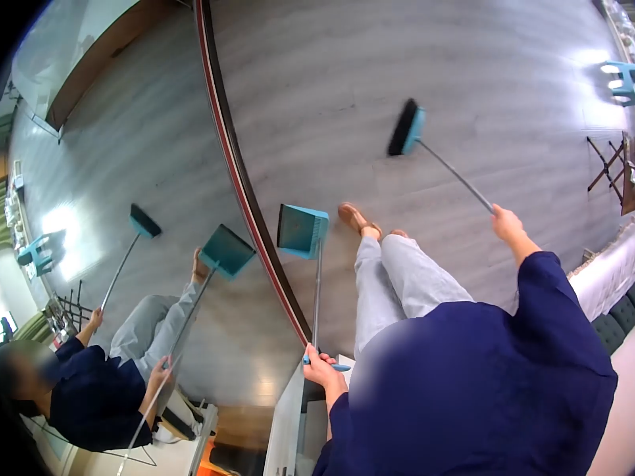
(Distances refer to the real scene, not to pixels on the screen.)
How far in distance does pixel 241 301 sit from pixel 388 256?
1075 millimetres

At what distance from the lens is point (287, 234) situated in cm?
113.5

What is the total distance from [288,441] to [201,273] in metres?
1.07

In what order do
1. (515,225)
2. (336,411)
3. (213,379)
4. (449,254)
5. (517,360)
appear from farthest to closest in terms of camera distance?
(213,379), (449,254), (515,225), (336,411), (517,360)

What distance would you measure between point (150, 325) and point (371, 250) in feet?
3.52

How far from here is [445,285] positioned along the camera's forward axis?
1.691ft

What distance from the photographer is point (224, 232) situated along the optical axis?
45.69 inches

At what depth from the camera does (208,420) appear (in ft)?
5.48

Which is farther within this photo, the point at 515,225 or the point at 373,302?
the point at 373,302

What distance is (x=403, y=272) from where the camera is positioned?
613 mm

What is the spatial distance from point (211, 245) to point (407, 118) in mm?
1131

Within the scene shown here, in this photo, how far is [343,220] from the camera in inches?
46.41

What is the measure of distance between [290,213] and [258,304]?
723mm

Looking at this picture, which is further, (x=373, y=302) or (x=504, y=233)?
(x=373, y=302)

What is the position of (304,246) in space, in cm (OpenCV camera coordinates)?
(-5.8, 4.1, 111.8)

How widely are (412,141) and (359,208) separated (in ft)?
1.37

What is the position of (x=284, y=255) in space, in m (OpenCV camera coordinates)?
(-0.169, 0.089, 1.252)

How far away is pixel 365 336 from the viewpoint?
61.3 centimetres

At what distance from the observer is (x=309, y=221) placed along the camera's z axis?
3.500ft

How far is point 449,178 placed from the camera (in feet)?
3.54

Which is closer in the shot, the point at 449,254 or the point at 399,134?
the point at 399,134

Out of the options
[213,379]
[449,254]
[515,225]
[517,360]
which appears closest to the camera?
[517,360]

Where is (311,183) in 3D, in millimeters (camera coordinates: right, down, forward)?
(-31, -267, 1177)
